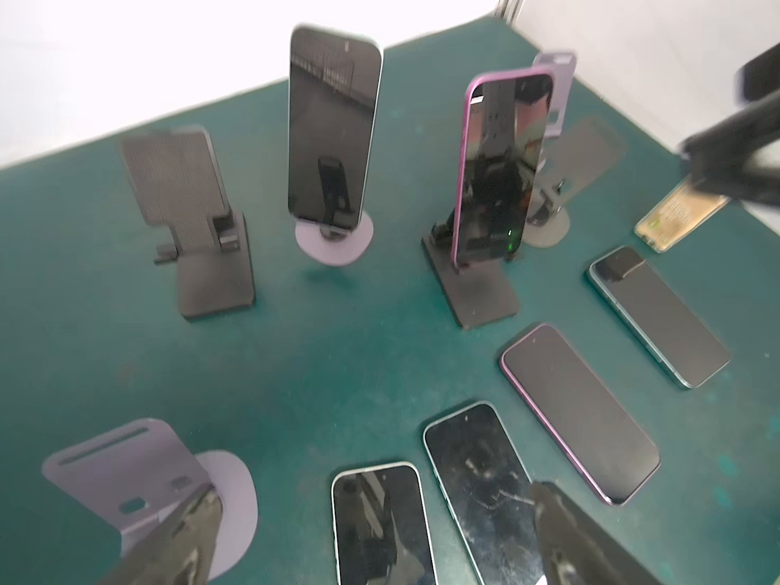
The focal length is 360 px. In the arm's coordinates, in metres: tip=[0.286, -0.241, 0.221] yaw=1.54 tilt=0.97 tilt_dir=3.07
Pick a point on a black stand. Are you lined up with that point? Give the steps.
Black stand: pixel (171, 163)
Where the gripper would land if it went straight down: (353, 511)
Gap right in the picture ≈ -0.153 m
Gap up in the picture ≈ 0.228 m
Picture right, in the arm's axes = (cos(yaw), sin(yaw)) = (cos(1.54), sin(1.54)) = (0.031, 1.000)
Picture up, in the arm's axes = (-sin(yaw), cos(yaw)) = (-1.000, 0.031)
Move = gap right × picture right + gap up × picture up = -0.153 × (0.031, 1.000) + 0.228 × (-1.000, 0.031) = (-0.233, -0.146) m
New position = tip + move = (0.286, -0.241) + (-0.233, -0.146) = (0.053, -0.387) m
Length of the move = √((-0.233)² + (-0.146)²) = 0.275 m
Lined up (within 0.02 m)? 0.275 ≥ 0.02, so no
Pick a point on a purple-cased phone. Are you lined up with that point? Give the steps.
Purple-cased phone: pixel (611, 452)
Where the gripper would land if it went straight down: (353, 511)
Gap right in the picture ≈ 0.226 m
Gap up in the picture ≈ 0.042 m
Picture right, in the arm's axes = (cos(yaw), sin(yaw)) = (cos(1.54), sin(1.54)) = (0.031, 1.000)
Picture up, in the arm's axes = (-sin(yaw), cos(yaw)) = (-1.000, 0.031)
Move = gap right × picture right + gap up × picture up = 0.226 × (0.031, 1.000) + 0.042 × (-1.000, 0.031) = (-0.035, 0.227) m
New position = tip + move = (0.286, -0.241) + (-0.035, 0.227) = (0.251, -0.014) m
Length of the move = √((-0.035)² + 0.227²) = 0.230 m
Lined up (within 0.02 m)? 0.230 ≥ 0.02, so no
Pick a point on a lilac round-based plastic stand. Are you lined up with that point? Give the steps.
Lilac round-based plastic stand: pixel (333, 252)
Where the gripper would land if it went straight down: (353, 511)
Gap right in the picture ≈ -0.027 m
Gap up in the picture ≈ 0.233 m
Picture right, in the arm's axes = (cos(yaw), sin(yaw)) = (cos(1.54), sin(1.54)) = (0.031, 1.000)
Picture up, in the arm's axes = (-sin(yaw), cos(yaw)) = (-1.000, 0.031)
Move = gap right × picture right + gap up × picture up = -0.027 × (0.031, 1.000) + 0.233 × (-1.000, 0.031) = (-0.234, -0.020) m
New position = tip + move = (0.286, -0.241) + (-0.234, -0.020) = (0.052, -0.261) m
Length of the move = √((-0.234)² + (-0.020)²) = 0.235 m
Lined up (within 0.02 m)? 0.235 ≥ 0.02, so no
